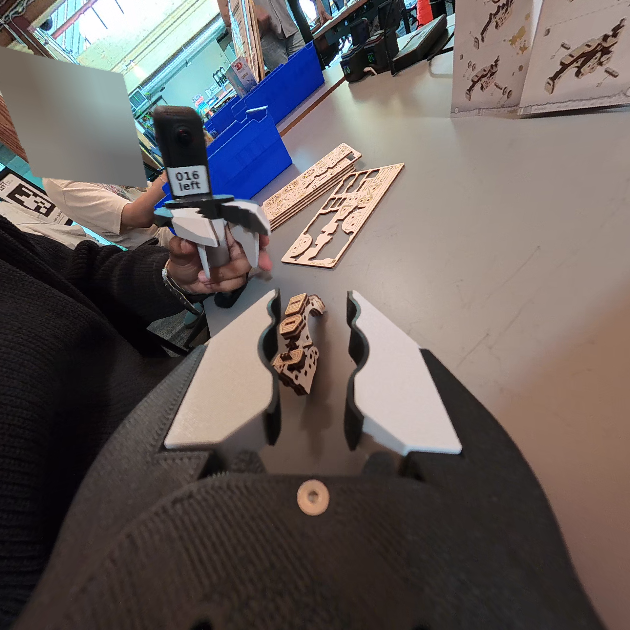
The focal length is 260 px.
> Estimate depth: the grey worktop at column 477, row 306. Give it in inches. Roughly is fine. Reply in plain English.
Seen from the camera, the grey worktop at column 477, row 306 lies at a depth of 7in.
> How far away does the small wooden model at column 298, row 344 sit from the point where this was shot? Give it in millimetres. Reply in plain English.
From where the picture was taken, the small wooden model at column 298, row 344 is about 187mm away.
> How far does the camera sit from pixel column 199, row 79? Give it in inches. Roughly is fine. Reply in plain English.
Pixel column 199, row 79 has a depth from the camera of 193in.
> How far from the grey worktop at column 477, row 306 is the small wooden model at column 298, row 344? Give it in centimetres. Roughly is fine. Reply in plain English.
Going straight from the small wooden model at column 298, row 344 to the grey worktop at column 477, row 306 covers 12cm.
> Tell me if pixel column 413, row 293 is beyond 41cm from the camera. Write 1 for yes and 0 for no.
0
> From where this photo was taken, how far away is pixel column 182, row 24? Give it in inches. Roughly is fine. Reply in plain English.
Looking through the camera, pixel column 182, row 24 is about 179in away.
